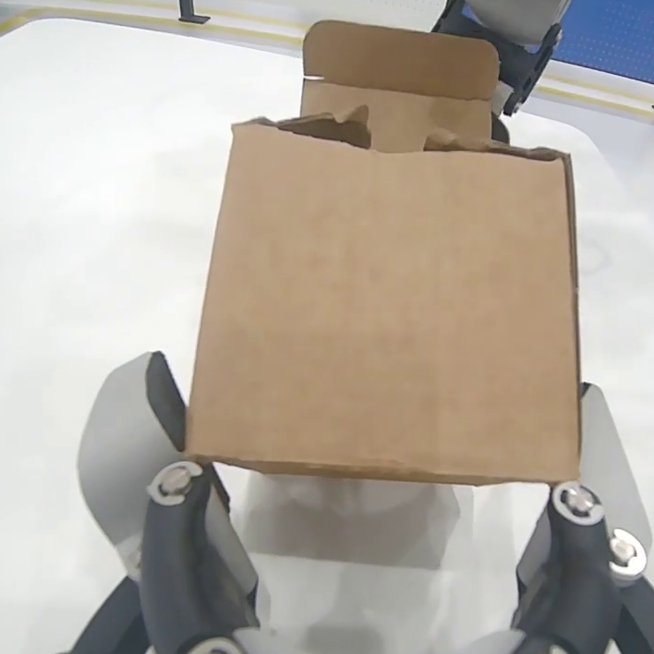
How much jaw opening does the carton require (centimetres)? About 8.3 centimetres across.
What is the depth value of the carton (centimetres)? It's 9.8 centimetres away.
